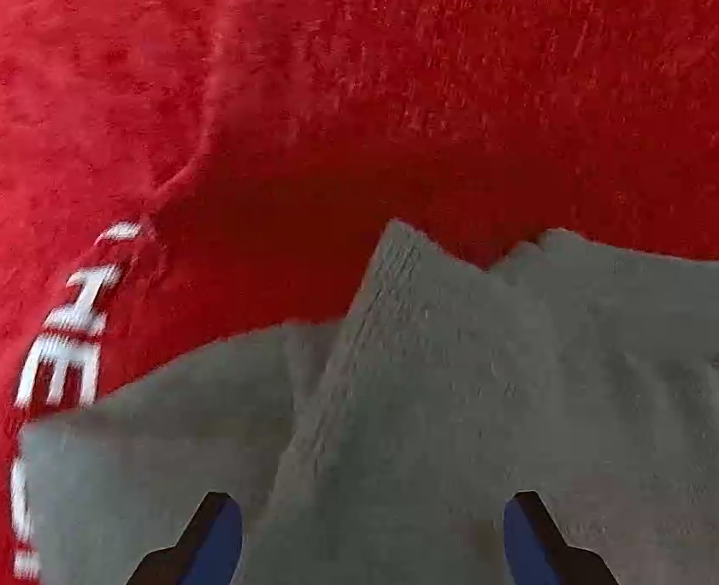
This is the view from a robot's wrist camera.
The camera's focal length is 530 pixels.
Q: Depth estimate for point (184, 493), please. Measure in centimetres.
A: ~12.9 centimetres
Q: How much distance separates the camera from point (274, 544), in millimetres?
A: ~117 millimetres
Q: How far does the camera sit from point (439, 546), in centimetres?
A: ~12.5 centimetres
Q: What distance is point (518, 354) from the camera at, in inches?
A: ~6.2 inches
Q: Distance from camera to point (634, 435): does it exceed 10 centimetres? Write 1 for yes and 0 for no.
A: 1
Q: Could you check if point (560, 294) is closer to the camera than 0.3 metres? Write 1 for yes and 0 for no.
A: 1
